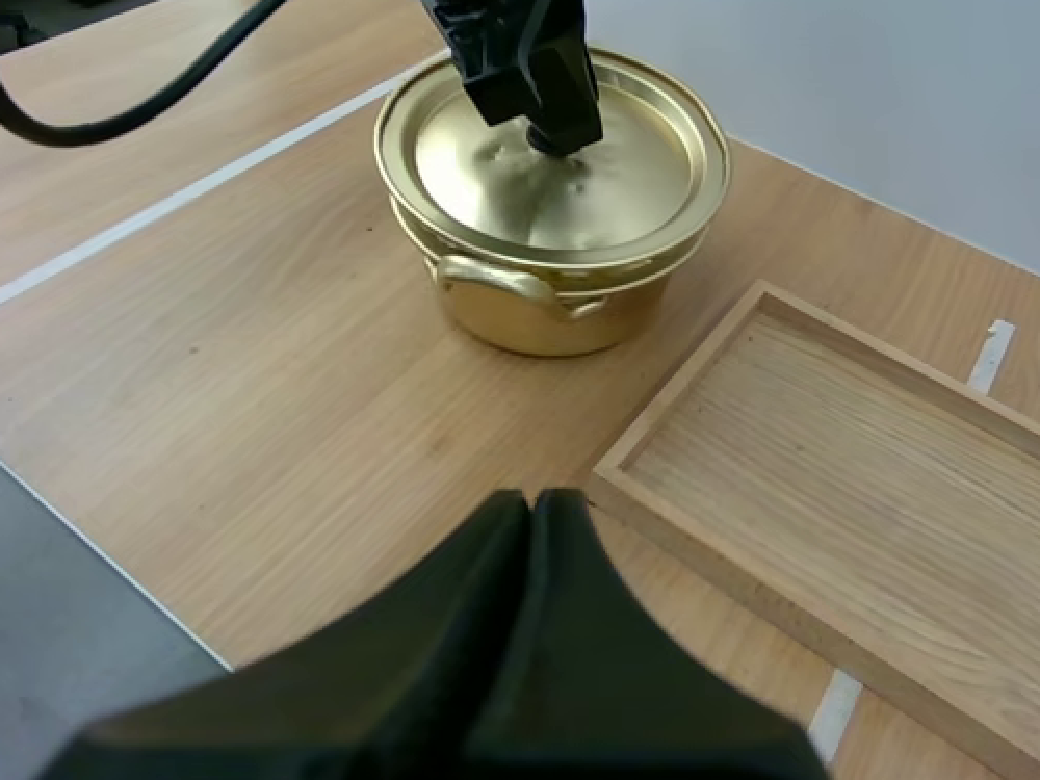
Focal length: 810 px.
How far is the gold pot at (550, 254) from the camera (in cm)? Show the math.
Real size ≈ 15.2 cm
Edges: (397, 212), (723, 195)
Size in the image = √((723 − 397)² + (212 − 195)²) = 326 px
Depth = focal length × real size / size in the image = 810 × 15.2 / 326 = 37.8 cm
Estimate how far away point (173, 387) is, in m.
0.384
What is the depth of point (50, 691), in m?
0.838
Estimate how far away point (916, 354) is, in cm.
45.3
